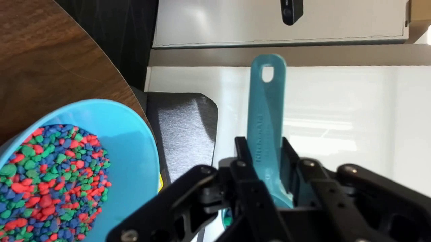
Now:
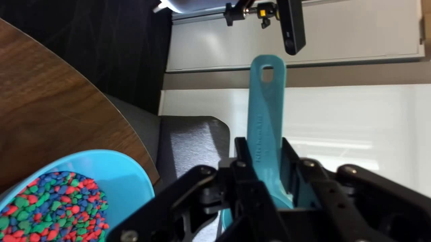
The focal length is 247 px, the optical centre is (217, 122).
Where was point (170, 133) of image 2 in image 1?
[158, 110]
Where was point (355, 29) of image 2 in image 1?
[344, 8]
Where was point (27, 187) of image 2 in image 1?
[33, 136]
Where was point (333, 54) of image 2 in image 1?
[322, 33]
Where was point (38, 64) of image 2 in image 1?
[37, 9]
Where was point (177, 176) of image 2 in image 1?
[165, 152]
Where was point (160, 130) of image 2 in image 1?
[147, 107]
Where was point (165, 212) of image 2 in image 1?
on the gripper
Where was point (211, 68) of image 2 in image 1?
[199, 45]
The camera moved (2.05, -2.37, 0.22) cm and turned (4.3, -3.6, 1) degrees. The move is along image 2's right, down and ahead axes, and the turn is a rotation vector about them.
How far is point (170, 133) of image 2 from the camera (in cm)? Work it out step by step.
Same point in image 1: (158, 110)
Lens distortion: small
Corrected for the turn = (158, 110) rotated by (-4.3, 3.6, -1) degrees = (174, 129)
Disparity in x = 174 − 170 = 4 px, too small to triangulate
Depth ≈ 132.1 cm
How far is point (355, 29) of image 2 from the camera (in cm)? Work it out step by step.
Same point in image 1: (344, 8)
Lens distortion: small
Corrected for the turn = (344, 8) rotated by (-4.3, 3.6, -1) degrees = (358, 24)
Disparity in y = 24 − 29 = -5 px, too small to triangulate
Depth ≈ 131.5 cm
